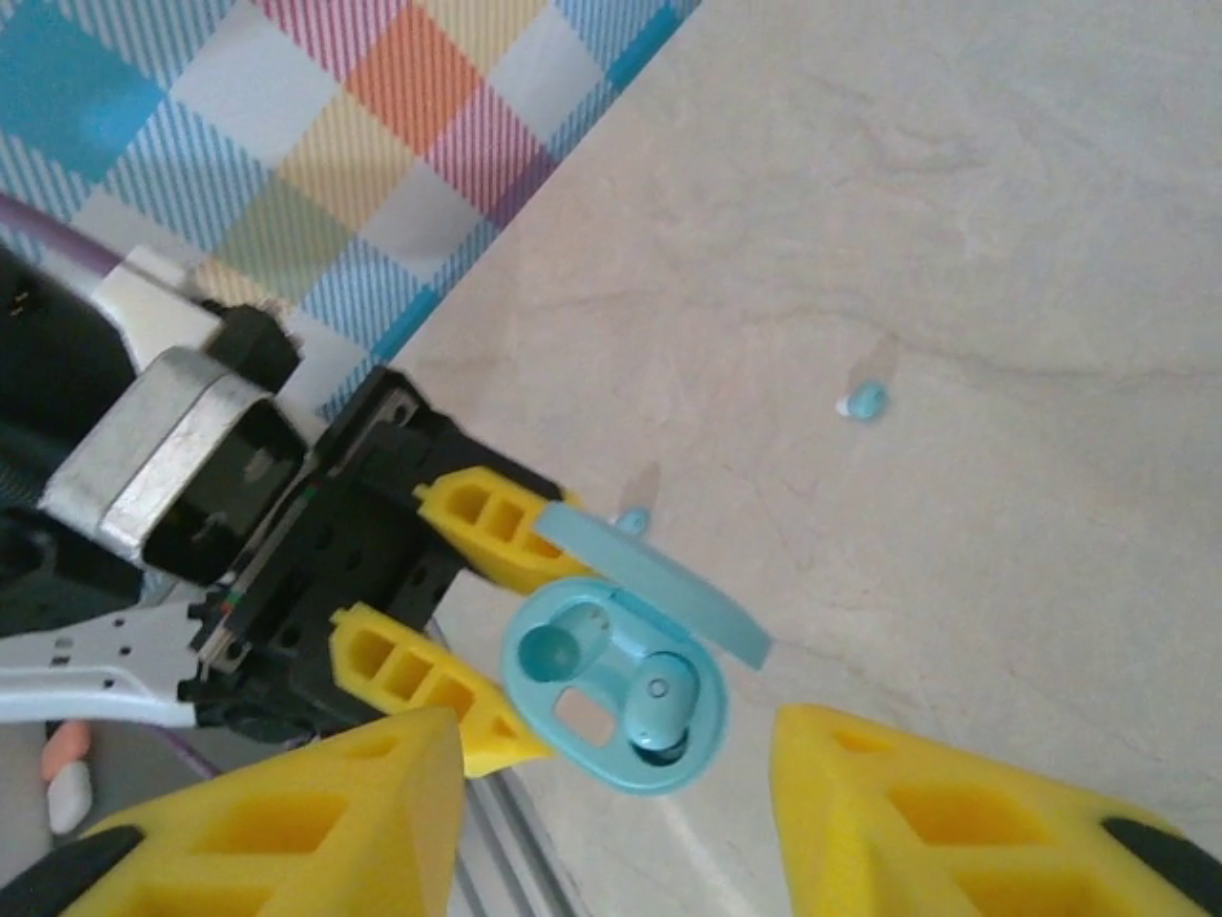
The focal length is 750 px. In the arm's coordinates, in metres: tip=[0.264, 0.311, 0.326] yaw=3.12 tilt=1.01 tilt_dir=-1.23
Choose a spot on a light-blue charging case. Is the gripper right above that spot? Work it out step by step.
Light-blue charging case: at (617, 639)
Spot straight below the gripper: (958, 803)
Error right in the image ≈ -0.039 m
Error up in the image ≈ 0.032 m
Image right, in the arm's axes = (cos(yaw), sin(yaw)) = (cos(3.12), sin(3.12)) = (-1.000, 0.022)
Image up, in the arm's axes = (-sin(yaw), cos(yaw)) = (-0.022, -1.000)
Move = error right * image right + error up * image up = -0.039 * (-1.000, 0.022) + 0.032 * (-0.022, -1.000) = (0.038, -0.033) m
New position = tip + move = (0.264, 0.311) + (0.038, -0.033) = (0.302, 0.278) m
Length of the move = sqrt(0.038^2 + (-0.033)^2) = 0.050 m
Lined up (within 0.02 m)? 0.050 >= 0.02, so no
